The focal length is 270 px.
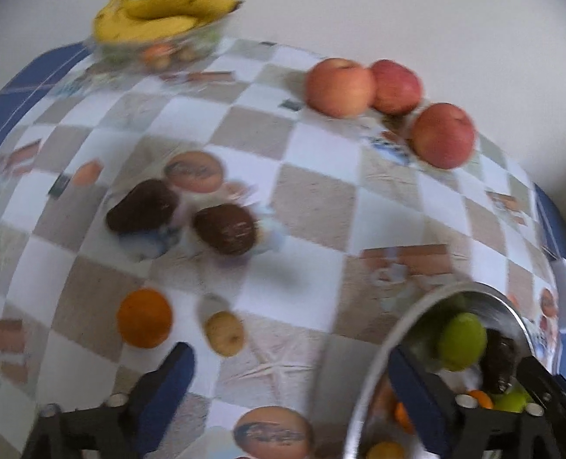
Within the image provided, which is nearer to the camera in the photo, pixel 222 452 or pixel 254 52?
pixel 222 452

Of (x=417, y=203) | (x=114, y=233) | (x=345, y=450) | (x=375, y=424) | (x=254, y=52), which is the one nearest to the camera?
(x=345, y=450)

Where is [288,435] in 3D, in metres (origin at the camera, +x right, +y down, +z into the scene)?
(0.003, 0.129, 0.133)

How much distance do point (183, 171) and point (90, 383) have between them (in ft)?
0.573

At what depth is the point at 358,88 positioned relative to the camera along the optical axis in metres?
0.232

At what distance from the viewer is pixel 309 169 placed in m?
0.223

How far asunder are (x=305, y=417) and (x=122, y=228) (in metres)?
0.178

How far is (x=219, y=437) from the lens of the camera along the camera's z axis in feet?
0.409

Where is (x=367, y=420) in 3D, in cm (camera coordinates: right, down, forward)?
(5.8, 12.6, 13.9)

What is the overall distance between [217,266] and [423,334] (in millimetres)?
161

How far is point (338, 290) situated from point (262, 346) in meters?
0.067

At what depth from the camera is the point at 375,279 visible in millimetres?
193

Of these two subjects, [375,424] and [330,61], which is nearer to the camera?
[375,424]

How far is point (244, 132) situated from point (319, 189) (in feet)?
0.285

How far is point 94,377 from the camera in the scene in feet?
0.408

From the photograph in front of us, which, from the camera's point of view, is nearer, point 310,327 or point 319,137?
point 310,327

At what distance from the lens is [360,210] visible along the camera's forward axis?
0.701 feet

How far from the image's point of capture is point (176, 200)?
0.633 feet

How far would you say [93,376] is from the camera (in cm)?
12.4

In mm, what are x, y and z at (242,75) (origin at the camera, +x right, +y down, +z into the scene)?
(-49, -193, 288)

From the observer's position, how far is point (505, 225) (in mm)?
255

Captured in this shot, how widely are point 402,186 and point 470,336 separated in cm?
14.8

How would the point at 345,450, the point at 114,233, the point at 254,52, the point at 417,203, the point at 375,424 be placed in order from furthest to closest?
the point at 254,52 → the point at 417,203 → the point at 114,233 → the point at 375,424 → the point at 345,450
